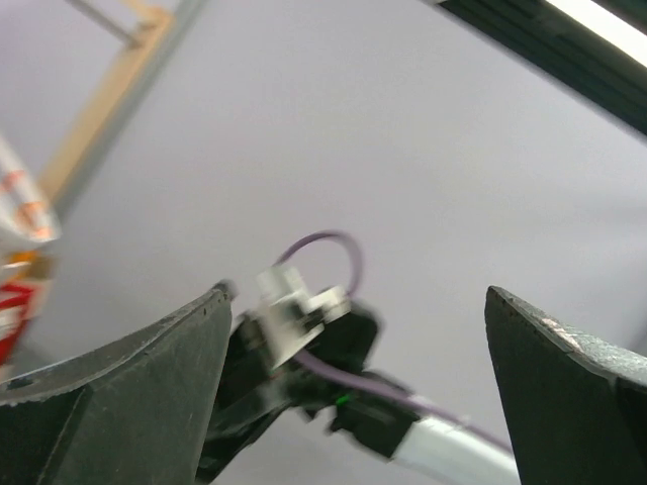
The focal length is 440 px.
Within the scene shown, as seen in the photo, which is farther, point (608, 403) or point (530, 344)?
point (530, 344)

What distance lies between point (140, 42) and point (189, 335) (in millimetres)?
544

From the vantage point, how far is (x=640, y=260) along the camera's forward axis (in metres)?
0.69

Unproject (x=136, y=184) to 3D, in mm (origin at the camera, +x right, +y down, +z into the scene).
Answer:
(-345, -108, 844)

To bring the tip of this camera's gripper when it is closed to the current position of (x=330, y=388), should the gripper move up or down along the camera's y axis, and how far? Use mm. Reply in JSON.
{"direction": "down", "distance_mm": 114}

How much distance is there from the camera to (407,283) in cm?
76.6

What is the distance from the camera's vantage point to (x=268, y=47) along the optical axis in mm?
798

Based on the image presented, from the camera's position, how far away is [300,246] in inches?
31.30

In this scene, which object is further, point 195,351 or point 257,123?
point 257,123

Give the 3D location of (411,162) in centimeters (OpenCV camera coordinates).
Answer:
(15.6, -14.1, 75.9)

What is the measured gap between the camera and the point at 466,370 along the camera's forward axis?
0.75 metres

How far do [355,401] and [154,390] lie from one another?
334 mm

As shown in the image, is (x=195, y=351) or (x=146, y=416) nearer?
(x=146, y=416)

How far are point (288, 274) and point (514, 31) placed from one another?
2752 millimetres

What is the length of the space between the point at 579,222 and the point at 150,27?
2.322 feet

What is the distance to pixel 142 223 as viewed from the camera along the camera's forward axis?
2.770ft

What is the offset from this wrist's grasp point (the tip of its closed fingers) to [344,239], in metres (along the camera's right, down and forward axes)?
(0.027, -0.023, 0.634)

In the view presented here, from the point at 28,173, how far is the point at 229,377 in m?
0.65

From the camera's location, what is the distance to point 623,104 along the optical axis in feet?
7.68

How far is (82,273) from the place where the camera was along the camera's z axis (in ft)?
2.83

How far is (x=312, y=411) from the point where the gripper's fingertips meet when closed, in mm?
302

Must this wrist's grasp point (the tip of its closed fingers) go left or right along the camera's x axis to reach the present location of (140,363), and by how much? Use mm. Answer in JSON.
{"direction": "left", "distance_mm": 48}

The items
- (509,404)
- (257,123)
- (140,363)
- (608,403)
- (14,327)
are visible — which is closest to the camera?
(608,403)

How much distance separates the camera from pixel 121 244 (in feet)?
2.79

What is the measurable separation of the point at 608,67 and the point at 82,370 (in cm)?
282.6

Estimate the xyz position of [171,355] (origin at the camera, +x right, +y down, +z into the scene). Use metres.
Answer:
(-0.036, 0.027, 0.106)

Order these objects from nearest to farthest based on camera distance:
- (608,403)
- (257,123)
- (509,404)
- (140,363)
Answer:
(608,403), (140,363), (509,404), (257,123)
